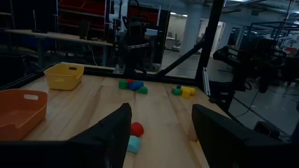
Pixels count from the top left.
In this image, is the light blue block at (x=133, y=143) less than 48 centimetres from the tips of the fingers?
Yep
